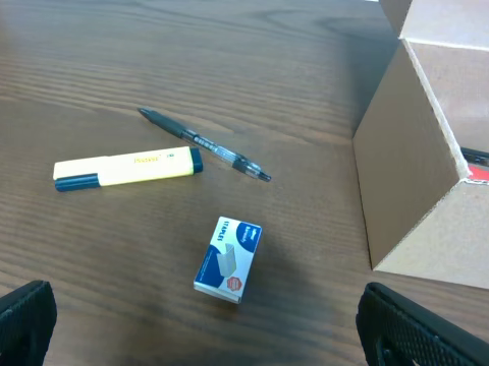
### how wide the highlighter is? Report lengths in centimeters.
About 2.2 centimetres, judging by the image.

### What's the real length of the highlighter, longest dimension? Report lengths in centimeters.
Best guess, 11.6 centimetres.

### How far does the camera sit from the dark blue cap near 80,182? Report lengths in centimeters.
Close to 25.6 centimetres.

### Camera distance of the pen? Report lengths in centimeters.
I'd estimate 27.9 centimetres.

